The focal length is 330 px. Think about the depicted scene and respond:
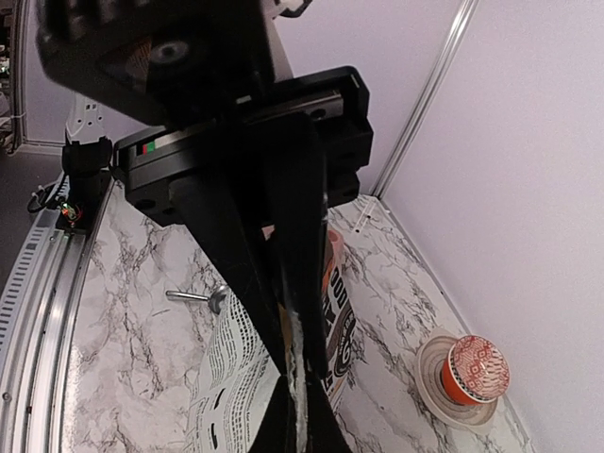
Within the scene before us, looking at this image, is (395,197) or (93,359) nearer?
(93,359)

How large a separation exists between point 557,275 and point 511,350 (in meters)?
0.177

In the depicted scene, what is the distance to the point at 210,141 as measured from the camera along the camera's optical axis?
0.341 ft

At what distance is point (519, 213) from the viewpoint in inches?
21.71

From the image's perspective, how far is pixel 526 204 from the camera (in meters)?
0.539

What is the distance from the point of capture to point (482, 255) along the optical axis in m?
0.628

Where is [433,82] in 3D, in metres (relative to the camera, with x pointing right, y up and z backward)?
(0.392, 0.397, -0.797)

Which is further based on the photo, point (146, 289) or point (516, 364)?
point (516, 364)

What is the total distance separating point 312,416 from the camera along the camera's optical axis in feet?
0.226

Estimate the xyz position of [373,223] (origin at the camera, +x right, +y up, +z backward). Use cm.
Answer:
(20.4, 0.3, -81.9)

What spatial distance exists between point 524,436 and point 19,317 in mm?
850

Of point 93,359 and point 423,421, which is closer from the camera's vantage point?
point 93,359

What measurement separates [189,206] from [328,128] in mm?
58

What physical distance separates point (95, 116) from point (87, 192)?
0.527ft

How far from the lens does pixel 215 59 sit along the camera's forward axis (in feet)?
0.205

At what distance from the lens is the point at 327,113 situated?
0.374ft

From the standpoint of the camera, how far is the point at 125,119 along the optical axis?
67.9cm
